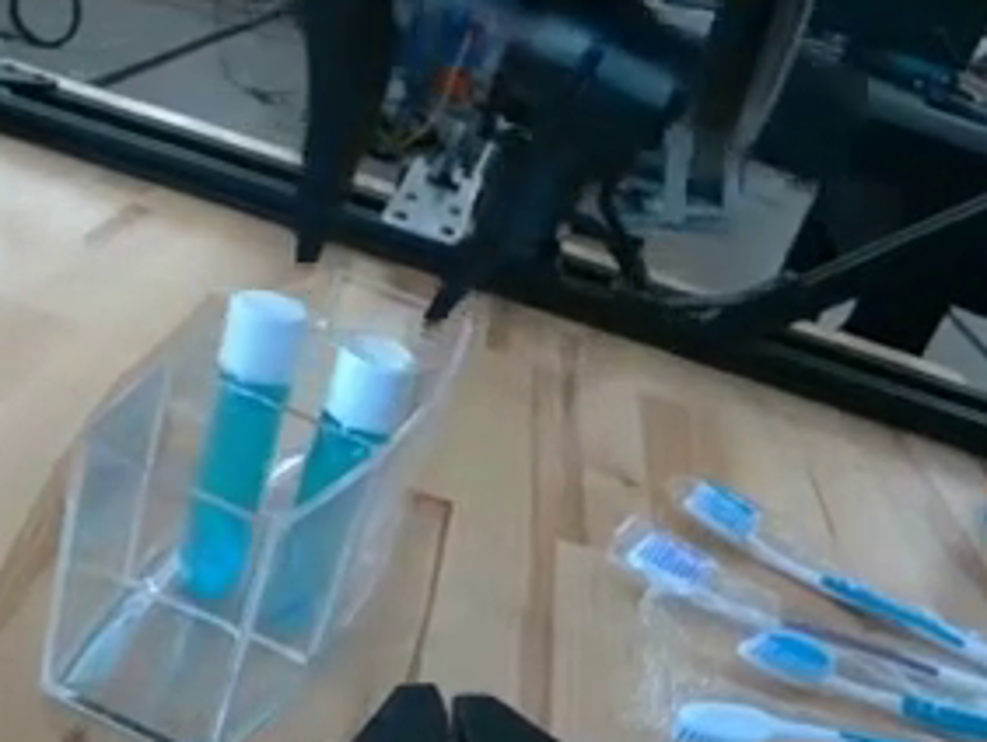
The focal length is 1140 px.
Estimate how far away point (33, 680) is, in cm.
33.6
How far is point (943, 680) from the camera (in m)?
0.473
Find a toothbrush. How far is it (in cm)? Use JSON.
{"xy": [729, 733], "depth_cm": 38.9}
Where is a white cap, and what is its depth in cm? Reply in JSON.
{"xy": [260, 337], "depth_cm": 34.8}
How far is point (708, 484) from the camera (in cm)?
56.8
